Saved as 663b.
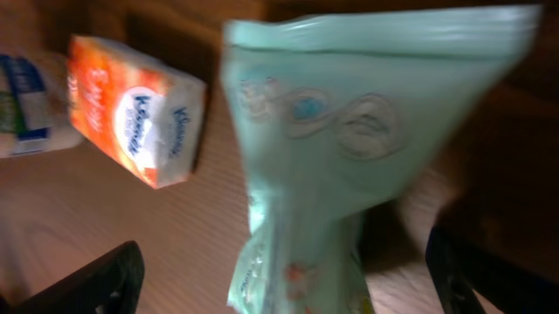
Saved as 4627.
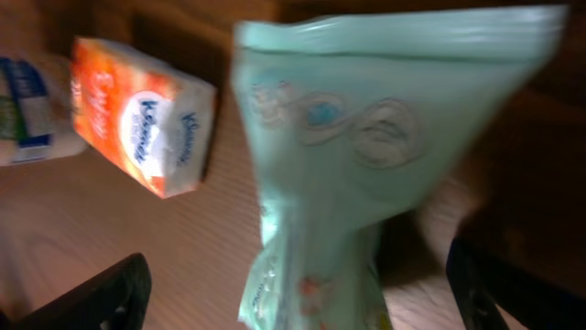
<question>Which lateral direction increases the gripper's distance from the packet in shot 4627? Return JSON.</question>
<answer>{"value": "right"}</answer>
